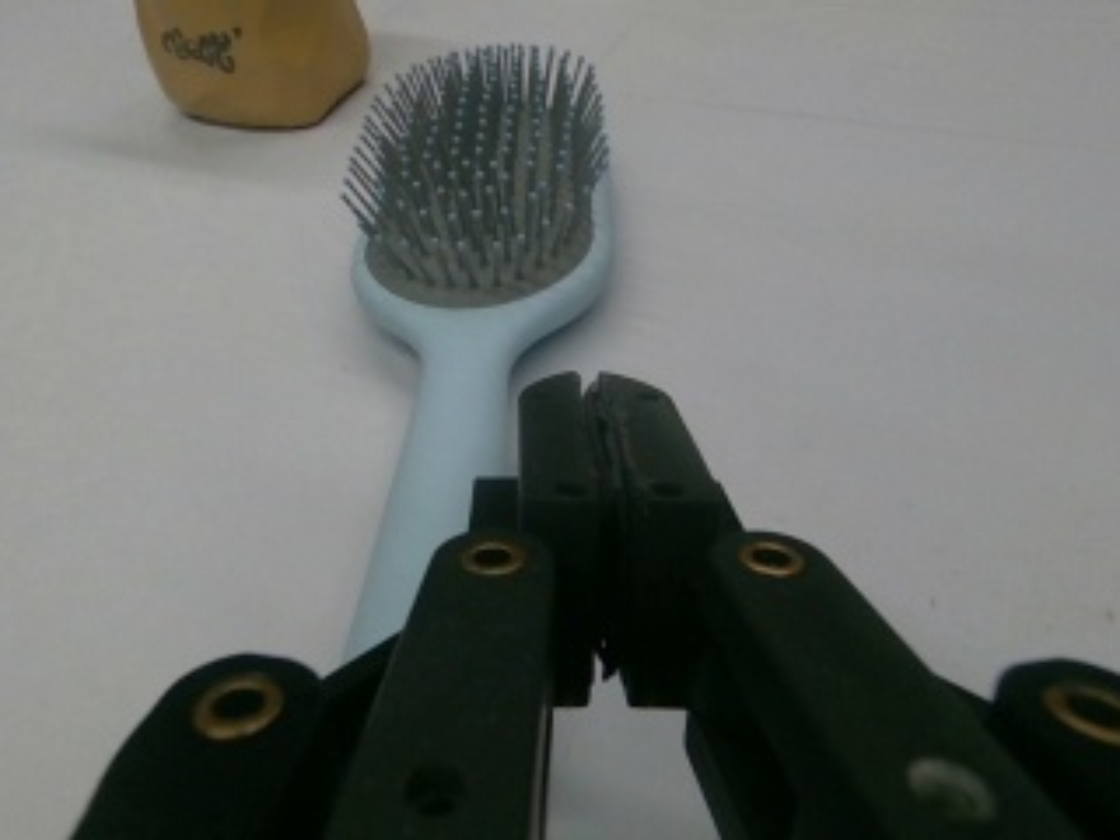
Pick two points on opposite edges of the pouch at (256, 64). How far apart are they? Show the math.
Real size ≈ 8.2 cm
Opposite edges: (152, 64), (369, 64)
Size in the image = 369 - 152 = 217 px
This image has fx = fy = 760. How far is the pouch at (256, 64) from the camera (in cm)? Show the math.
Distance = focal length · real size / size in the image = 760 · 8.2 / 217 = 28.7 cm
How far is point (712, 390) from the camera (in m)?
0.186
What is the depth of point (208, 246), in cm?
24.7
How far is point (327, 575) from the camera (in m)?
0.161
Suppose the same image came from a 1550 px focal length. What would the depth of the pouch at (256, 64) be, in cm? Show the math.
Distance = focal length · real size / size in the image = 1550 · 8.2 / 217 = 58.6 cm
